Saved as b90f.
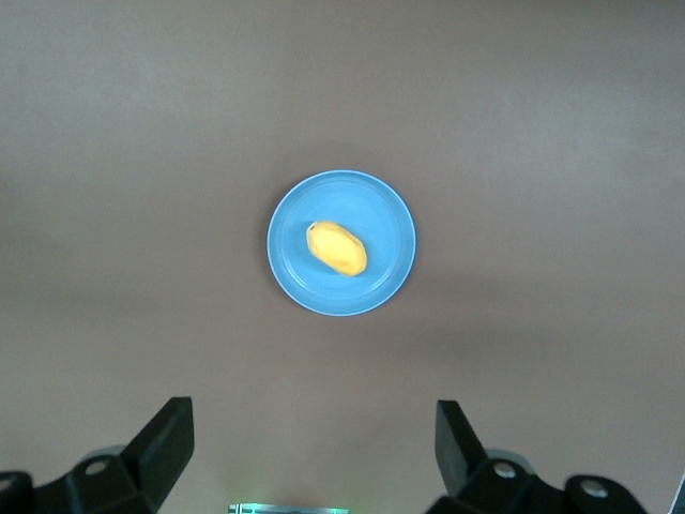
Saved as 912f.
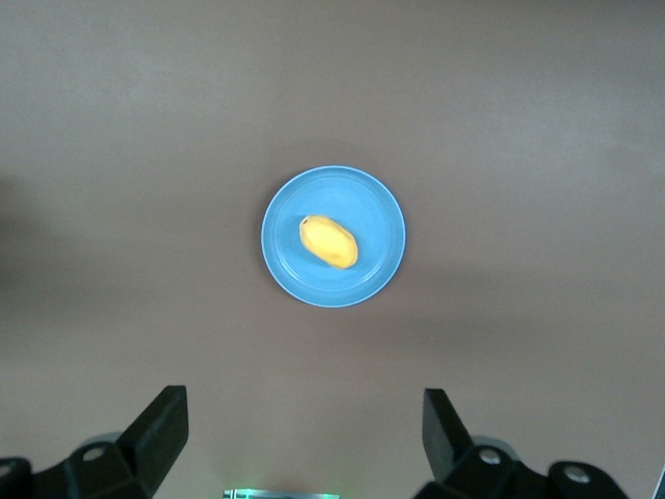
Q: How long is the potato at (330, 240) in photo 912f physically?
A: 87 mm
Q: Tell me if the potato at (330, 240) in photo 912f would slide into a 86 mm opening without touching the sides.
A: Yep
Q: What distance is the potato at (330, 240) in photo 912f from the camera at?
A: 516 mm
